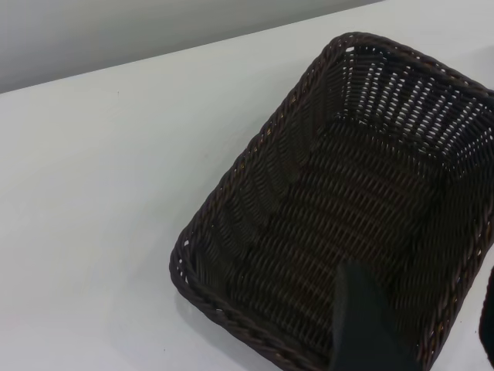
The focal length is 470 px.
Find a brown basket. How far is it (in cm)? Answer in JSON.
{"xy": [367, 169], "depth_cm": 52.3}
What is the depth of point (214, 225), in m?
0.427
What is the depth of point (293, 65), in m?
0.636
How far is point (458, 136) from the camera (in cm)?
50.7
